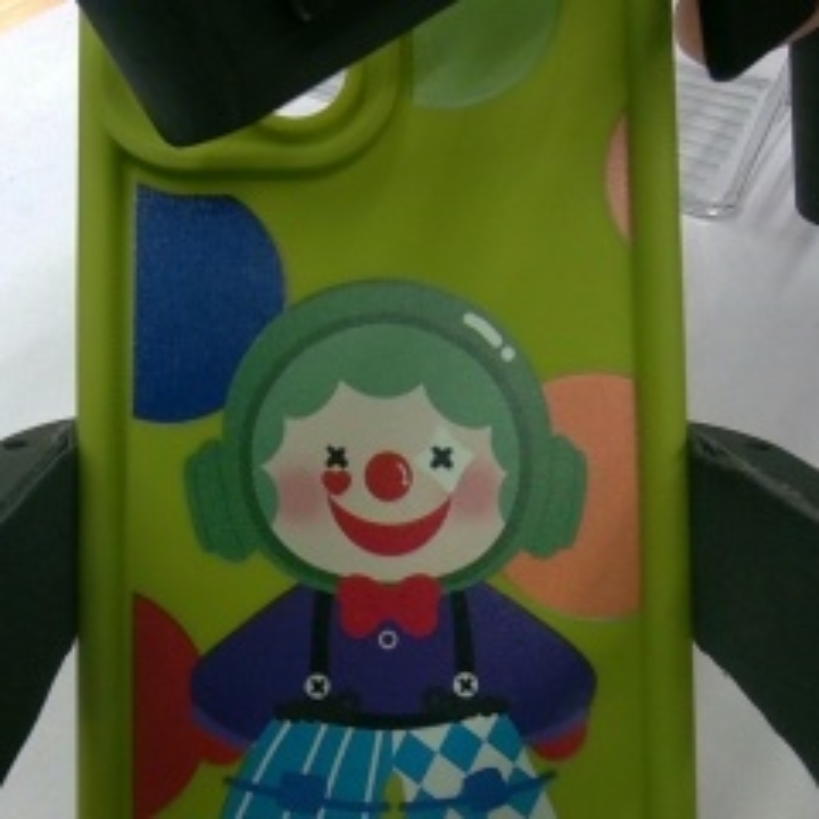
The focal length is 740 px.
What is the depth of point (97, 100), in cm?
8.4
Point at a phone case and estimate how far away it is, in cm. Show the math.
Position in the image: (387, 605)
Endpoints: (80, 409), (684, 409)
Span in the image = 684 - 80 = 604 px
True span ≈ 6.8 cm
Depth = focal length * true span / span in the image = 740 * 6.8 / 604 = 8.3 cm
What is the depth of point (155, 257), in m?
0.08
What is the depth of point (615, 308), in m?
0.09
